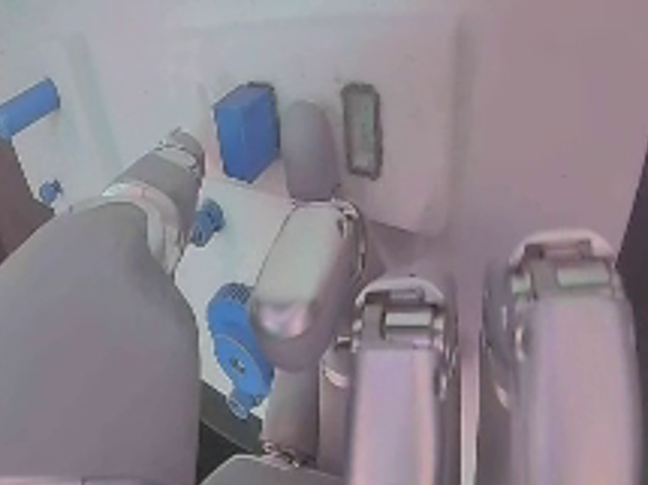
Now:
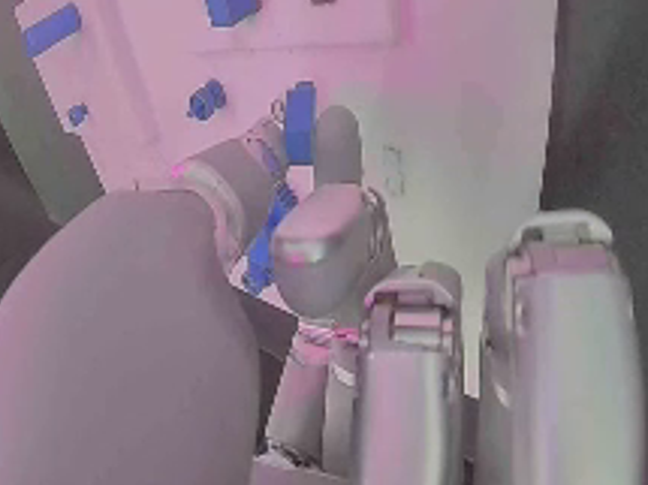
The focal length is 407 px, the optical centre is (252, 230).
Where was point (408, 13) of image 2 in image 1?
[457, 202]
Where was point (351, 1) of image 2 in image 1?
[396, 182]
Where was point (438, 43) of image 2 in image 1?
[485, 239]
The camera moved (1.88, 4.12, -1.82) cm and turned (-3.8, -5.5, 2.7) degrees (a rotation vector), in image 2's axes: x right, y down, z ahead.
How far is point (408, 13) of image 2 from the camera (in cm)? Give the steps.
In image 1: (457, 202)
Lens distortion: too large to triangulate
Estimated depth ~ 12.3 cm
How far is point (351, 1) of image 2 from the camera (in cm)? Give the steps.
In image 1: (396, 182)
Lens distortion: too large to triangulate
Estimated depth ~ 12.7 cm
